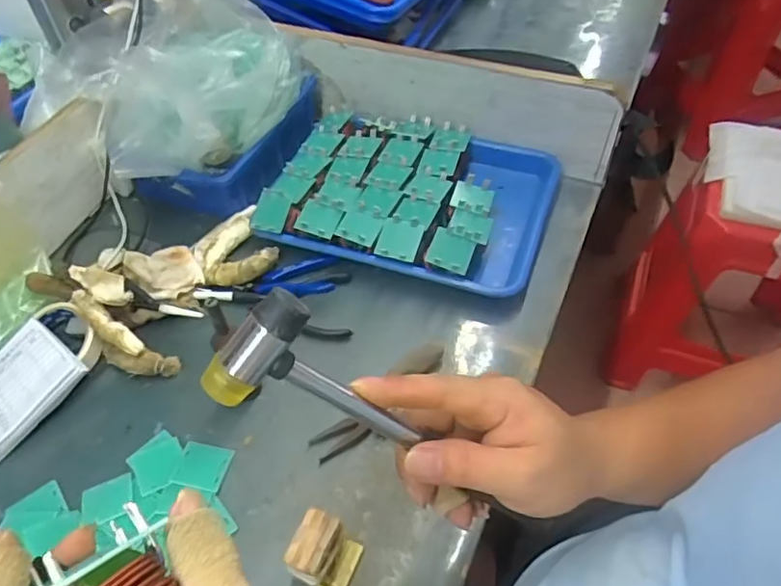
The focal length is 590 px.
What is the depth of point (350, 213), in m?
0.689
